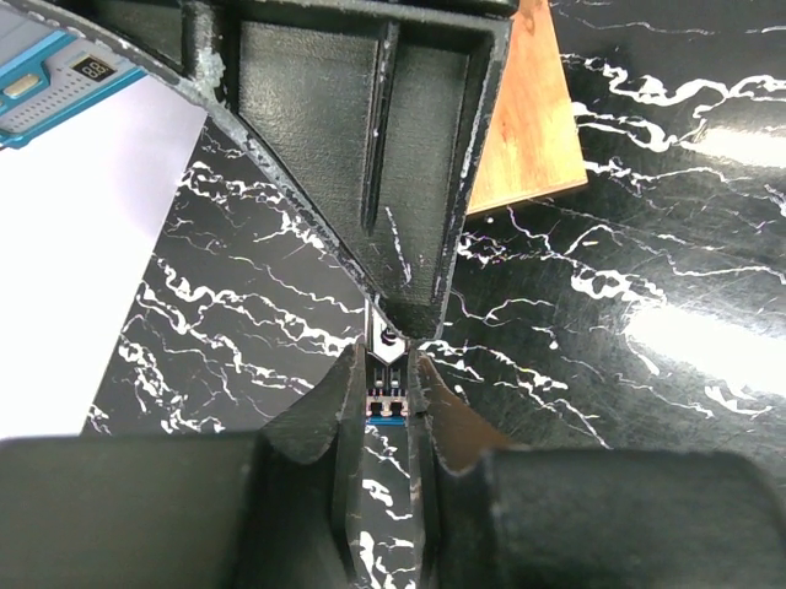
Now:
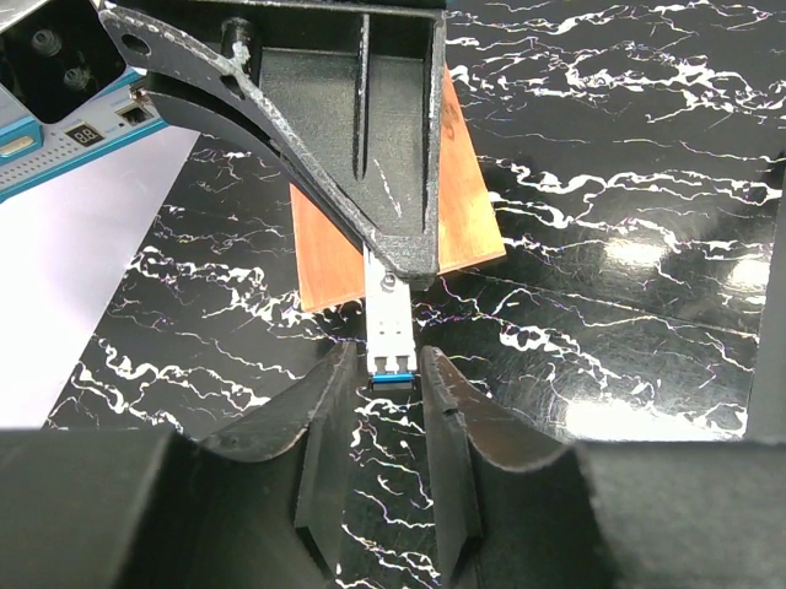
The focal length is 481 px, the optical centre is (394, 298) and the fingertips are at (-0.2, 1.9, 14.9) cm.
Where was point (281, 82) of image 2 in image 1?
[270, 65]
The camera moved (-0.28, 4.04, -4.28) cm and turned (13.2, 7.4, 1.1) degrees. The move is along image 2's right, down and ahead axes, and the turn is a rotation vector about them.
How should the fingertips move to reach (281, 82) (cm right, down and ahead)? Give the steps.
In image 1: (270, 65)
Lens distortion: small
With the camera's turn undone = (270, 65) rotated by (-13.2, -7.4, -1.1) degrees = (210, 186)
Shift in y = 186 − 82 = 104 px
Pixels from centre = 186 − 298 = -112 px
Depth = (focal length × move down − pixels from centre × move ahead) / shift = (481 × 4.04 − (-112) × (-4.28)) / 104 = (1943.24 − 479.36) / 104 = 1463.88 / 104 = 14.1 cm
Right of the camera = (x − centre x) × depth / focal length = (281 − 394) × 14.1 / 481 = -3.3 cm
Down from the camera = (y − centre y) × depth / focal length = (82 − 298) × 14.1 / 481 = -6.3 cm
From the fingertips = (right, down, depth) − fingertips = (-3.3, -6.3, 14.1) − (-0.2, 1.9, 14.9) = (-3.1, -8.2, -0.8) cm
Between the fingers? no
